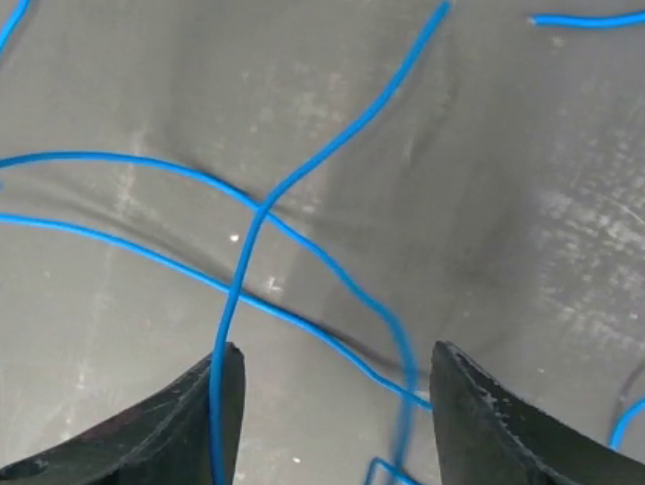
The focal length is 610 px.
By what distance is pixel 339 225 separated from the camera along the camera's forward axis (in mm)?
162

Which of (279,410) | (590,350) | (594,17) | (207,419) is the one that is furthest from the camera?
(279,410)

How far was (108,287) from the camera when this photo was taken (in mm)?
186

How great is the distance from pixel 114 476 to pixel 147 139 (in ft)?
0.379

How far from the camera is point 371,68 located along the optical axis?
14.9 centimetres

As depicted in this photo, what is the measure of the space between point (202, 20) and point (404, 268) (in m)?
0.082

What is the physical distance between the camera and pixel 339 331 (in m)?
0.171

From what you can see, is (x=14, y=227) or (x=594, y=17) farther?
(x=14, y=227)

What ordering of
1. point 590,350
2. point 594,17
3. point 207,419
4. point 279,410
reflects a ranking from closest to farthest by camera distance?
point 207,419 → point 594,17 → point 590,350 → point 279,410

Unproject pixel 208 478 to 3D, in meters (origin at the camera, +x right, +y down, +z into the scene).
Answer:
(-0.020, 0.042, 0.105)

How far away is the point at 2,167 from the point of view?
18.3 cm

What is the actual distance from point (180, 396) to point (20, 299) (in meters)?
0.115

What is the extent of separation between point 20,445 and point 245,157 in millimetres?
138

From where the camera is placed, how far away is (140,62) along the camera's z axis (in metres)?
0.163

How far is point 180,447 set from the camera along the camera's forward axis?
0.292 ft

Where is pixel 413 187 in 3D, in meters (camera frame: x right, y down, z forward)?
(0.023, -0.014, 0.154)

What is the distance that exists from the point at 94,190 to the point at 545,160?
124 millimetres

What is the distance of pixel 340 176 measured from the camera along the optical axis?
6.22 inches

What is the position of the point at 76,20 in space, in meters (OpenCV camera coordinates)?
(-0.065, -0.058, 0.164)

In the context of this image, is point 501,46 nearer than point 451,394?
No

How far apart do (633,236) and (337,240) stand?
0.074 m

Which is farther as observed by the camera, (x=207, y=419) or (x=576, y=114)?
(x=576, y=114)

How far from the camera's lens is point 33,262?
190 millimetres
